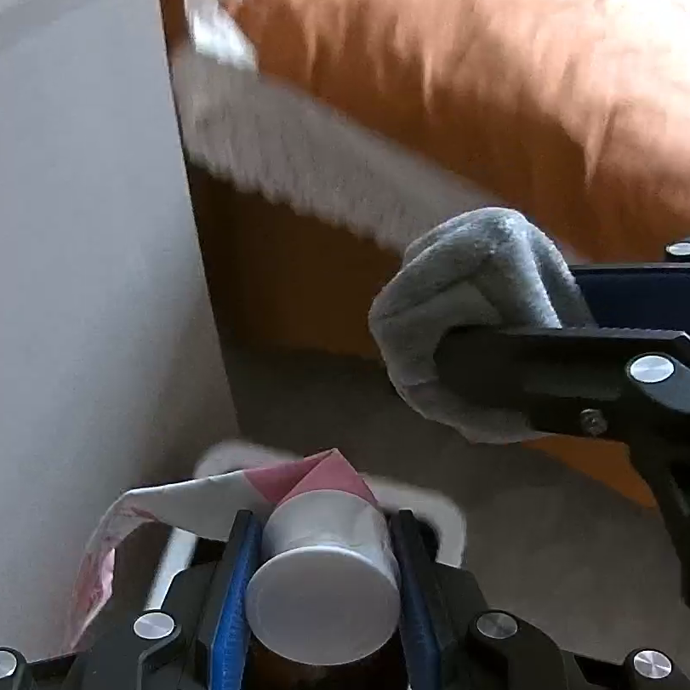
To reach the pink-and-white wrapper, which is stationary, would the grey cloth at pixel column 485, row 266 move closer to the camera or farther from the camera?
Farther.

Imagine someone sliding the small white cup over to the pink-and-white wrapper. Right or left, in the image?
Left.

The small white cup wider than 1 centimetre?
Yes.

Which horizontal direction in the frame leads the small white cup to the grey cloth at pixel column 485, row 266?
Right.

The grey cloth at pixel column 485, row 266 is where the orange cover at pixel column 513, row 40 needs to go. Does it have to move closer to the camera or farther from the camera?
Closer.

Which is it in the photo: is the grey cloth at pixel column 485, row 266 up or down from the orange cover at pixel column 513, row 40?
Down.

